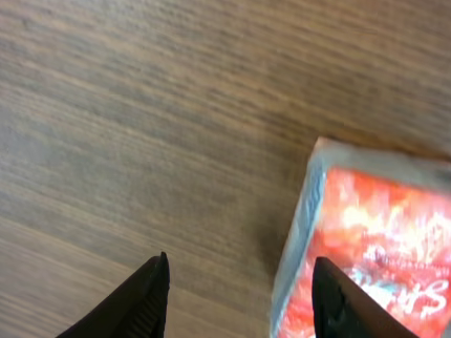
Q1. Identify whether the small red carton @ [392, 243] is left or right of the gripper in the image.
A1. right

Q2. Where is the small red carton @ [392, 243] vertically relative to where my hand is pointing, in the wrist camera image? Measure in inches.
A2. up: 0.2

